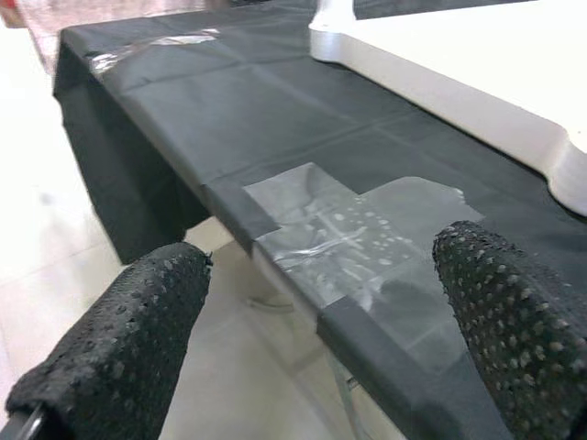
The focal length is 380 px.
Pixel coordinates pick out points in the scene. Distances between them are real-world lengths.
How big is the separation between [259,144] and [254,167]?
0.088 feet

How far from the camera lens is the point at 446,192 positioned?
214 mm

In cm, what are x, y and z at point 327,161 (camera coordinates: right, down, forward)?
(1.9, -3.5, 23.2)

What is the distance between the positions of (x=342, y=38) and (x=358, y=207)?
235 millimetres

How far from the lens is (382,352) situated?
143 mm

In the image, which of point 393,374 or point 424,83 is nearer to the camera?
point 393,374

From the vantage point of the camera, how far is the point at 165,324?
2.92 inches

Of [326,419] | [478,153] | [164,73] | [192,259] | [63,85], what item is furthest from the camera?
[326,419]

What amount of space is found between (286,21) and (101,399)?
1.929 ft

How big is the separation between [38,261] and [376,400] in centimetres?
119.2

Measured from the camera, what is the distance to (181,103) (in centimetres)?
30.0

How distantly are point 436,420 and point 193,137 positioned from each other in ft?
0.699

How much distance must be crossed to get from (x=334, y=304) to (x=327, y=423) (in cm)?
71.0

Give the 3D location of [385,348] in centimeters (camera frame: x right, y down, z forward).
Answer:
(3.4, 5.0, 14.5)

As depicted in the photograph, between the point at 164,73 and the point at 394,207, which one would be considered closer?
the point at 394,207

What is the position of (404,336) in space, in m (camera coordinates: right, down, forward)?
(0.042, 0.047, 0.148)

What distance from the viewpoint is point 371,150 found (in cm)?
24.6

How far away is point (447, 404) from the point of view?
0.127 m

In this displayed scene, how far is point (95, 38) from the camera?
19.17 inches

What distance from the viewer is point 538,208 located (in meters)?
0.205

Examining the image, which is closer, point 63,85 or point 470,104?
point 470,104

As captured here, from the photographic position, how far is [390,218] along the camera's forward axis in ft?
0.641

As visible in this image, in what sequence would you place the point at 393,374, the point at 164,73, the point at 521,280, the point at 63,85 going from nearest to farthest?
the point at 521,280
the point at 393,374
the point at 164,73
the point at 63,85
